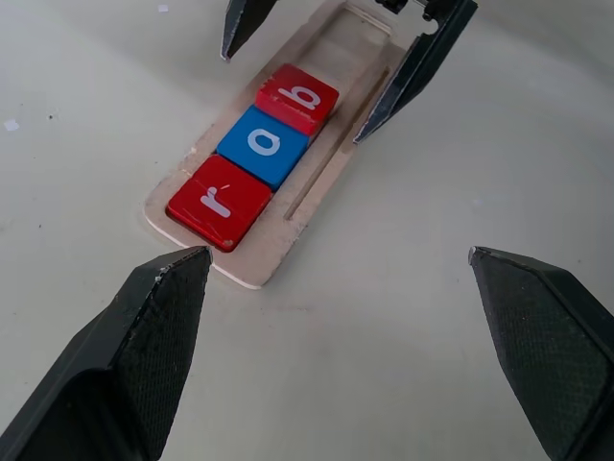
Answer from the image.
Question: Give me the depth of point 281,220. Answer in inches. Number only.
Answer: 6.3

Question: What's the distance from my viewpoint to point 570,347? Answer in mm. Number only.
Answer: 64

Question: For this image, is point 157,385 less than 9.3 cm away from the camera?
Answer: yes

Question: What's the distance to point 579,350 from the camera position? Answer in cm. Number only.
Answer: 6.2

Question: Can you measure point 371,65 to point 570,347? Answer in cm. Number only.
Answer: 17.1

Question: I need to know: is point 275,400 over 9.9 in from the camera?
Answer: no

